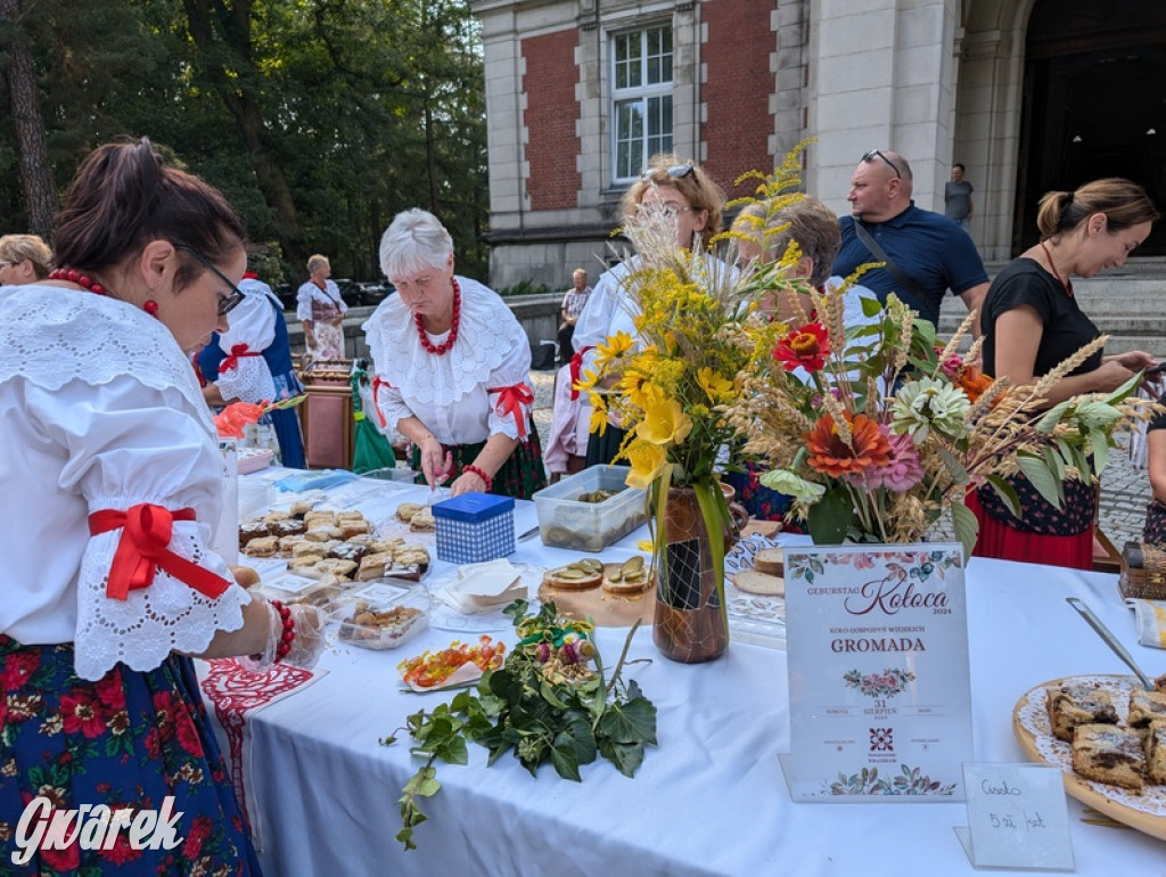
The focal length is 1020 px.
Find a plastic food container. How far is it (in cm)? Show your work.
Pixel: (590, 516)
Edge pixels: (539, 522), (646, 496)
Apparent size = sqrt((646 - 539)**2 + (522 - 496)**2) = 110 px
Physical size ~ 21.9 cm
Distance = focal length * physical size / apparent size = 1020 * 21.9 / 110 = 203.1 cm
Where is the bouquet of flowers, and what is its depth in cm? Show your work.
Pixel: (908, 424)
Edge pixels: (729, 409), (1110, 444)
Apparent size = sqrt((1110 - 729)**2 + (444 - 409)**2) = 383 px
Physical size ~ 45.3 cm
Distance = focal length * physical size / apparent size = 1020 * 45.3 / 383 = 120.6 cm
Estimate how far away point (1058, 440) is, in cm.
119.0
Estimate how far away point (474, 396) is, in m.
2.528
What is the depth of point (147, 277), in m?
1.285
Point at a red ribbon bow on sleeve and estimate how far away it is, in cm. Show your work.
Pixel: (149, 550)
Edge pixels: (89, 516), (222, 592)
Apparent size = sqrt((222 - 89)**2 + (592 - 516)**2) = 153 px
Physical size ~ 17.1 cm
Distance = focal length * physical size / apparent size = 1020 * 17.1 / 153 = 114.0 cm
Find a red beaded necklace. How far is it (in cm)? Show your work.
Pixel: (96, 286)
Edge pixels: (54, 271), (156, 310)
Apparent size = sqrt((156 - 54)**2 + (310 - 271)**2) = 109 px
Physical size ~ 13.7 cm
Distance = focal length * physical size / apparent size = 1020 * 13.7 / 109 = 128.2 cm
